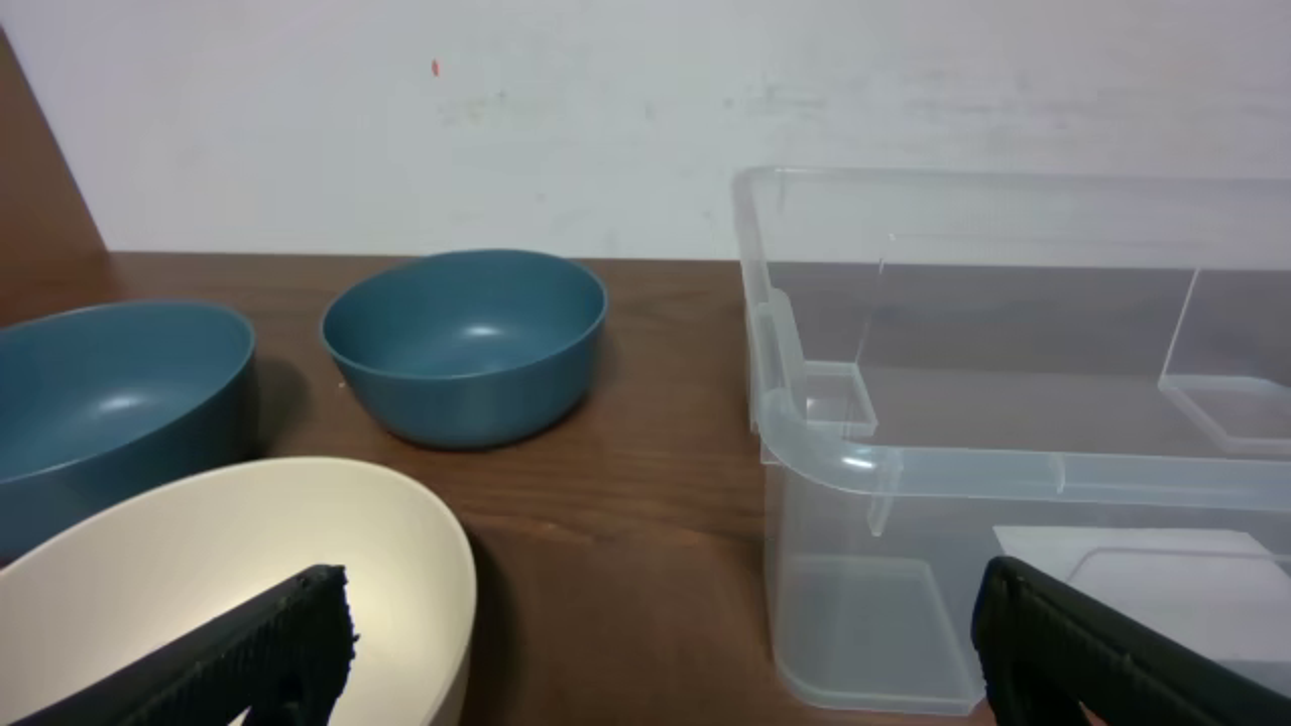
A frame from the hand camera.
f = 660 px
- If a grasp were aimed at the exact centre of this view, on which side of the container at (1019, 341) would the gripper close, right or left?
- left
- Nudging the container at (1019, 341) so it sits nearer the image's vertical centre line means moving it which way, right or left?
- left
